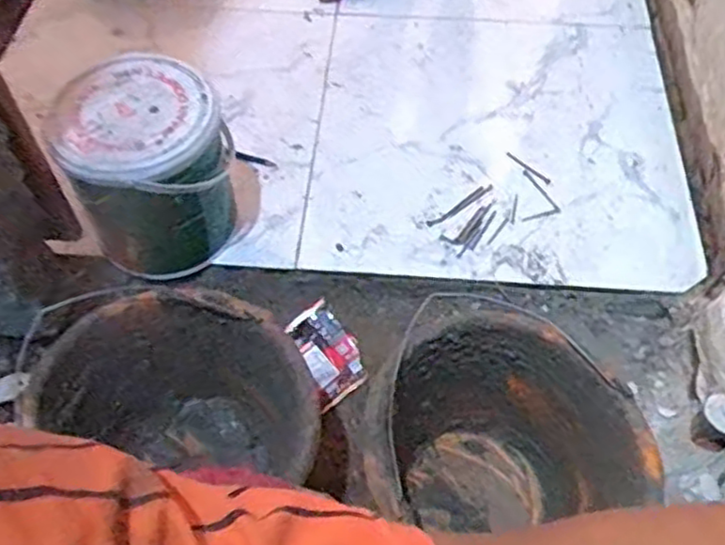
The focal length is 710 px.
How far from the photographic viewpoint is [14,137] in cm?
62.5

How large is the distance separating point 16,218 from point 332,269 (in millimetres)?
351

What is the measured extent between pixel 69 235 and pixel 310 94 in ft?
1.42

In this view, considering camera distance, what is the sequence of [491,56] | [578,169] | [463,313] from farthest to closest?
[491,56] > [578,169] > [463,313]

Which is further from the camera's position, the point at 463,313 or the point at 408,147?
the point at 408,147

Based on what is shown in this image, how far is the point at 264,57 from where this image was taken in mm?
1071

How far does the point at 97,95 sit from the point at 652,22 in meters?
0.86

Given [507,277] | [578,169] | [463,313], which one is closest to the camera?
[463,313]

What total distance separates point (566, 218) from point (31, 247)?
647mm

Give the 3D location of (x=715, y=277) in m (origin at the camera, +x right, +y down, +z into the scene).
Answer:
(0.416, 0.006, 0.835)

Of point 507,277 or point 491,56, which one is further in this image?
point 491,56

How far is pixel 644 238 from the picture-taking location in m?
0.91

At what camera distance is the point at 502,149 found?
0.97 meters

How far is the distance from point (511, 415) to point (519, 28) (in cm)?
70.1

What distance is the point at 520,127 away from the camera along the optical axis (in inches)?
39.33

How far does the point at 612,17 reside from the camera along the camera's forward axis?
1.16m

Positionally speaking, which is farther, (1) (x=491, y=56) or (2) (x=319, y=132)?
(1) (x=491, y=56)

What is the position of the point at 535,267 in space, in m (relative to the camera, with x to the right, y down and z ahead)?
(0.212, -0.006, 0.867)

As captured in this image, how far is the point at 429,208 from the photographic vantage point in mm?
915

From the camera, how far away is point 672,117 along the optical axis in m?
1.03

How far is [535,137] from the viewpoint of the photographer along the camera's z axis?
985 millimetres

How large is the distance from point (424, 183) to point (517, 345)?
0.33 metres

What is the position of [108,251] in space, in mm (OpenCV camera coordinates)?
(-294, -24, 820)
